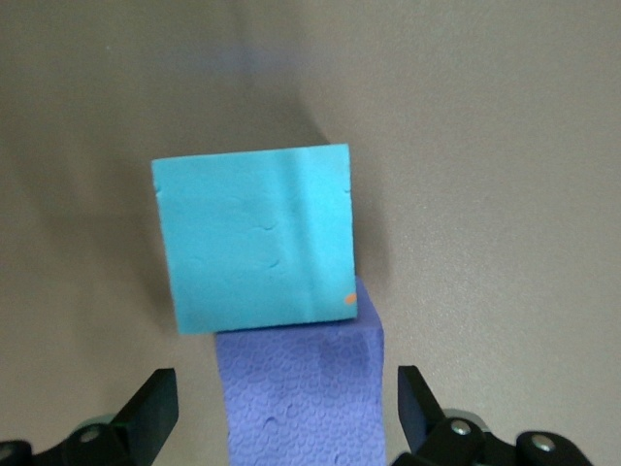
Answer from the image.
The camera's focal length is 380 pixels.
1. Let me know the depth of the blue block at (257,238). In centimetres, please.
It's roughly 12.1 cm from the lens.
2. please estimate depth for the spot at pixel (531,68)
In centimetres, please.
16.3 cm, roughly.
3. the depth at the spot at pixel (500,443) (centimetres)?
The spot at pixel (500,443) sits about 10.4 cm away.
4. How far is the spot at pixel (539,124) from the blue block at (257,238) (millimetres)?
It's about 138 mm.
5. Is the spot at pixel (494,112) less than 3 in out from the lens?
no
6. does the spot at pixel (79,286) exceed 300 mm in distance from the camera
no
